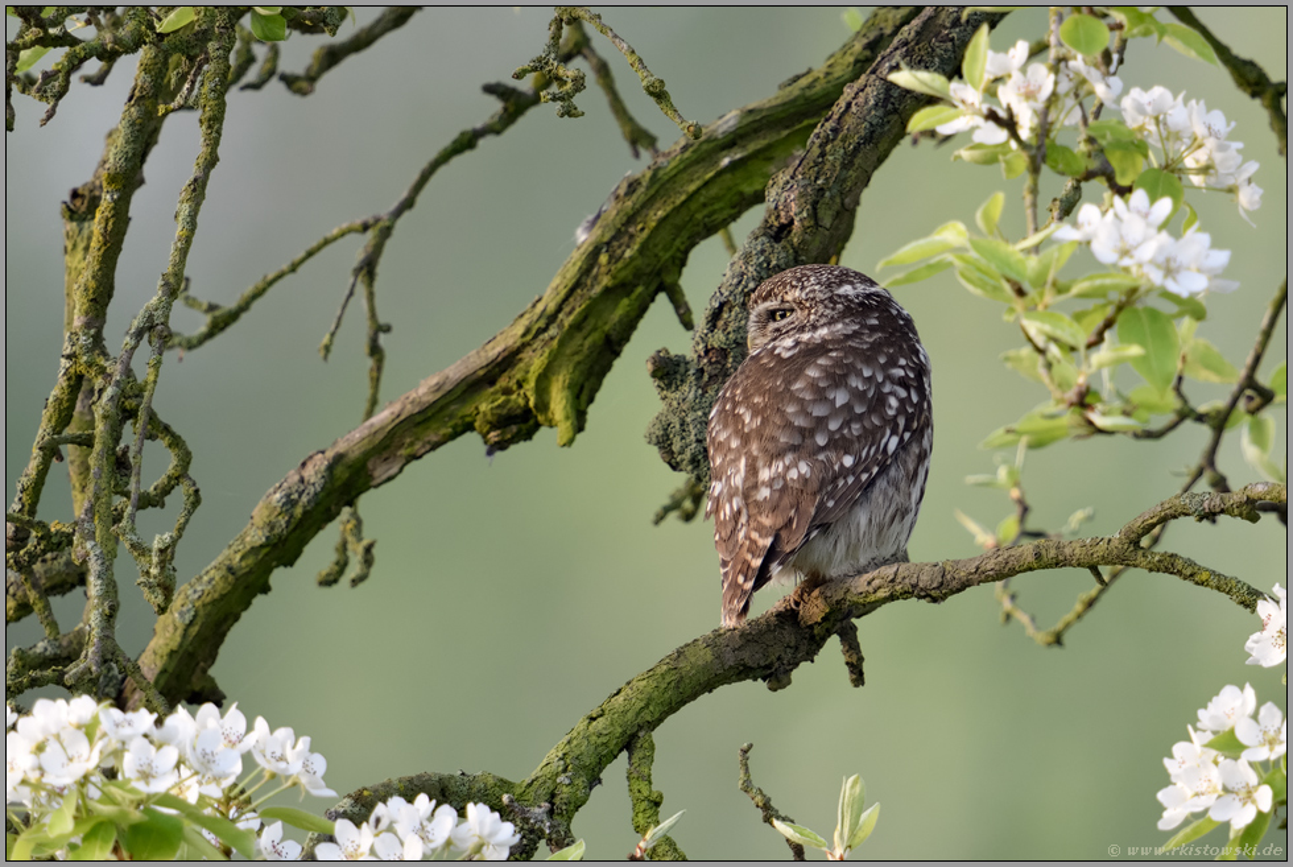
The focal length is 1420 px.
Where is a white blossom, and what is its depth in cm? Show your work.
Location: (1189, 265)
Endpoints: (1145, 264), (1225, 267)
Apparent span = √((1225 − 1145)² + (267 − 264)²) = 80 px
Actual span ≈ 3.4 cm
Distance from the camera = focal length × actual span ÷ apparent span = 1420 × 3.4 ÷ 80 = 60.4 cm
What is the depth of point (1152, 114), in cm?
67.8
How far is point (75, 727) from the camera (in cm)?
62.2
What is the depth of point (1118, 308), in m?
0.62
